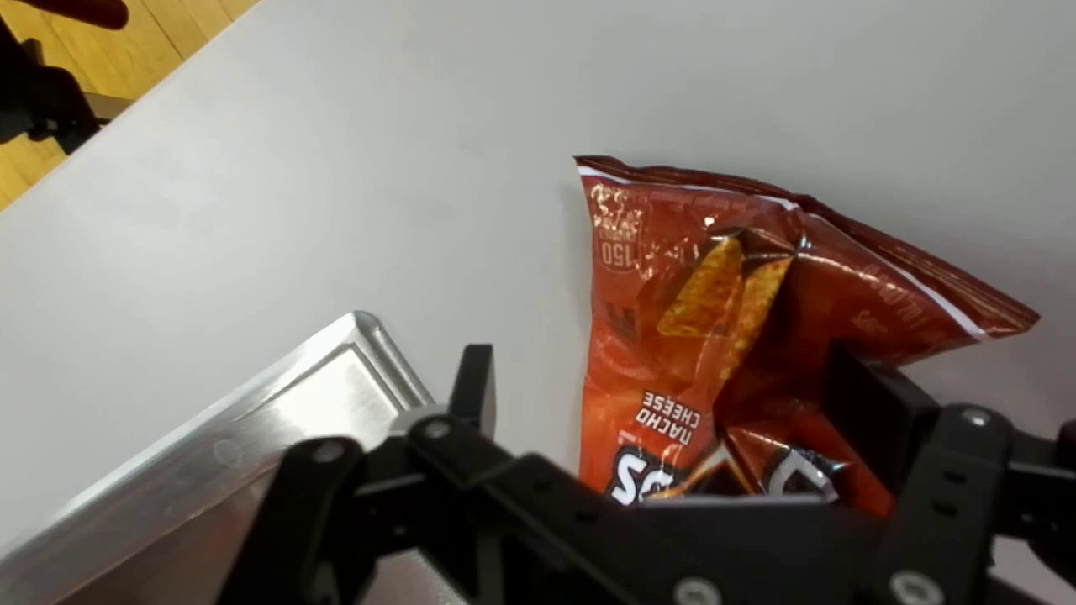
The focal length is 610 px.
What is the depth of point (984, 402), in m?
0.23
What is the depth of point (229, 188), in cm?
23.8
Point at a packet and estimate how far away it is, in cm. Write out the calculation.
Pixel: (745, 278)
Edges: (591, 329), (971, 343)
Apparent size = sqrt((971 - 591)**2 + (343 - 329)**2) = 380 px
Actual size ~ 11.6 cm
Distance from the camera = focal length * actual size / apparent size = 610 * 11.6 / 380 = 18.6 cm
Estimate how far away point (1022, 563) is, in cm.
23.2
